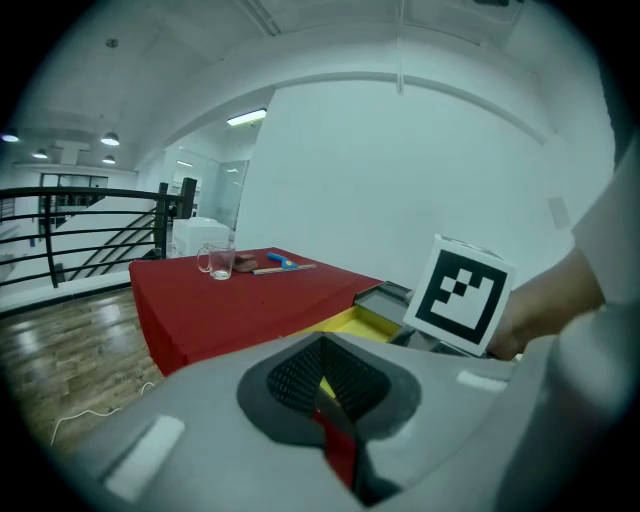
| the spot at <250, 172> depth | 1.081 m |
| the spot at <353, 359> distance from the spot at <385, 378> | 0.025 m |
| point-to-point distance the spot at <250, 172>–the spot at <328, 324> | 1.299 m |
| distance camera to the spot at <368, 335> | 0.320 m |
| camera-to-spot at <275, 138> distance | 0.991 m |
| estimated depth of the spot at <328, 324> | 0.307 m |
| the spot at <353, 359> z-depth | 0.073 m |
